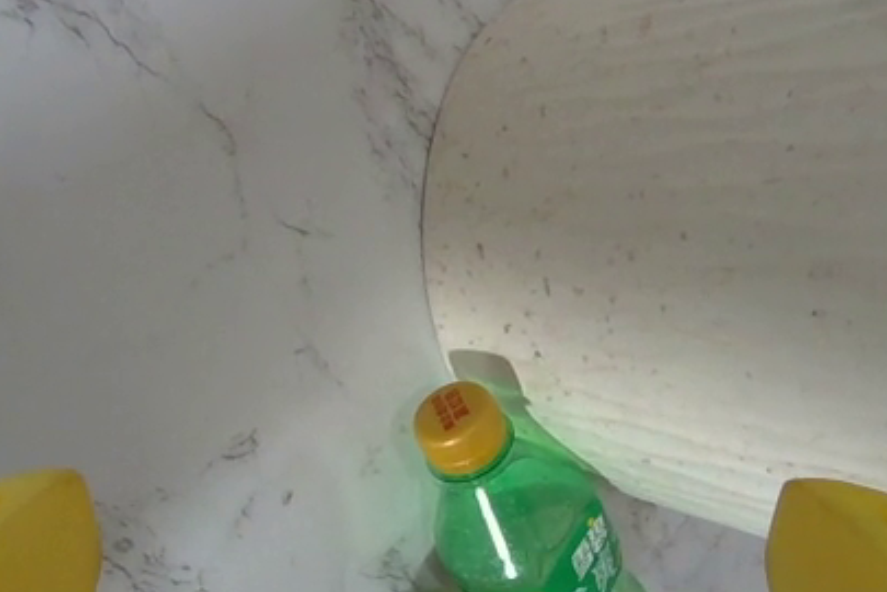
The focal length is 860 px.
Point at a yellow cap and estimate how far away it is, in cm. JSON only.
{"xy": [458, 428], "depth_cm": 28.4}
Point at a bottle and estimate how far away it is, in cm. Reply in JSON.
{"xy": [526, 540], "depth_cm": 29.8}
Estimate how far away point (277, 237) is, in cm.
27.5
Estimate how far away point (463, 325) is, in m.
0.318
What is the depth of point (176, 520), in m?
0.249
